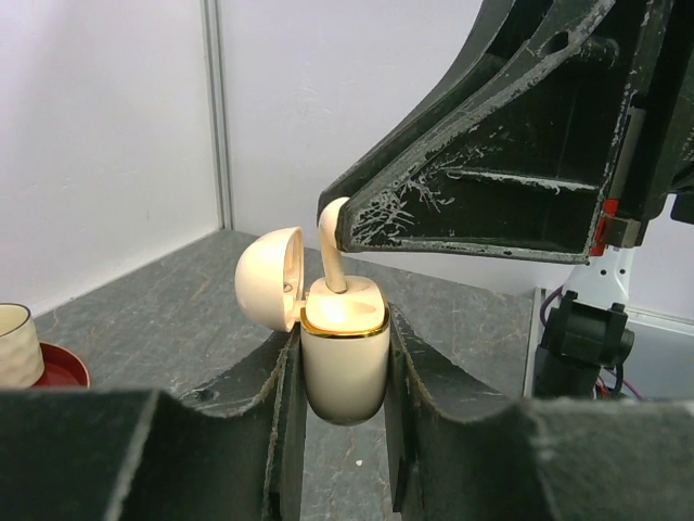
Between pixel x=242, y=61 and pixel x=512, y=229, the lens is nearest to pixel x=512, y=229.
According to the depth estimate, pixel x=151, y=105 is 79.8 centimeters from the camera.
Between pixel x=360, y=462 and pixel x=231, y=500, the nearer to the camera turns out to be pixel x=231, y=500.
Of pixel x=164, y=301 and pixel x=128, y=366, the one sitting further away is pixel x=164, y=301.
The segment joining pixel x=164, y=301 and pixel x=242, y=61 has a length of 52.5 centimeters.
